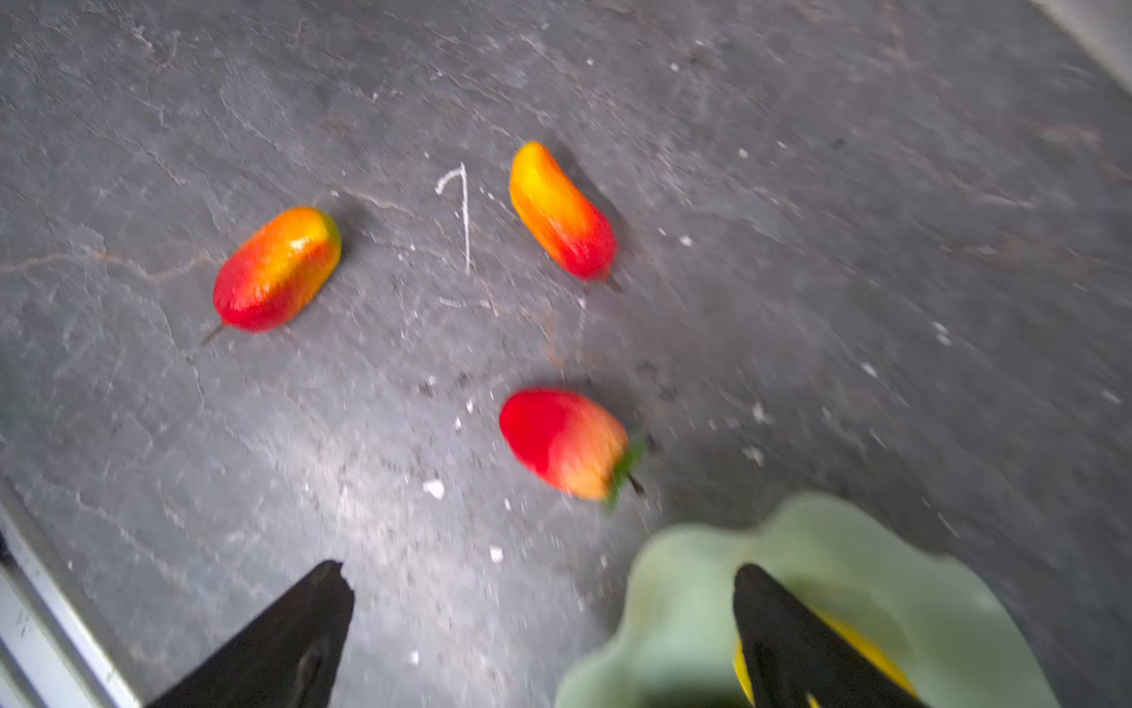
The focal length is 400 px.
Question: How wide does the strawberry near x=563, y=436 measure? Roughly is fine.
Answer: around 4 cm

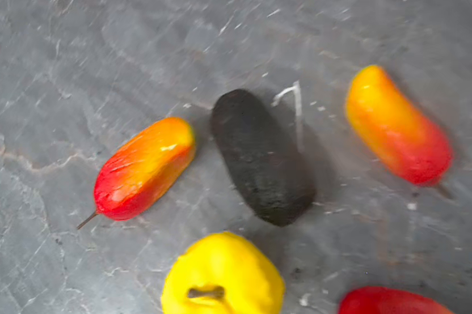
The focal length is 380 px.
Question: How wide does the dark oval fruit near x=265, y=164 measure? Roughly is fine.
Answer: around 4 cm

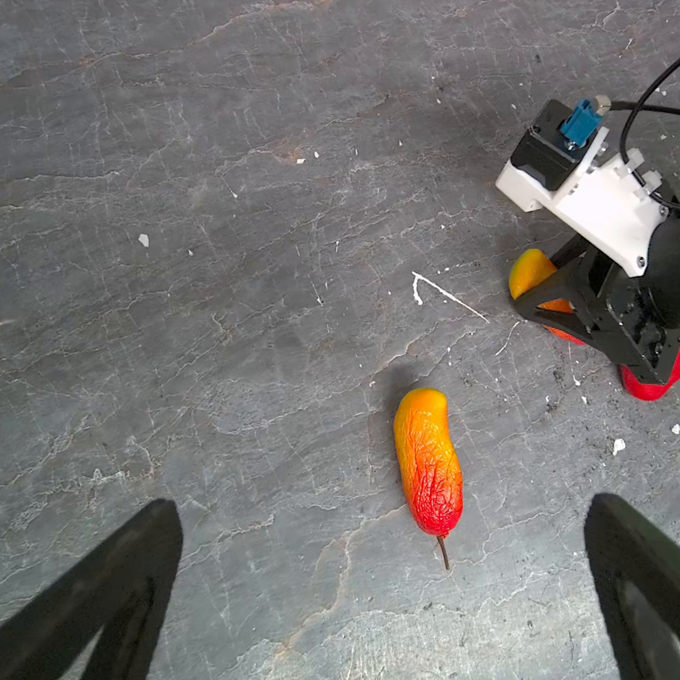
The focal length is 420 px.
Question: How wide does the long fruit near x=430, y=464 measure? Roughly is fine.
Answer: around 4 cm

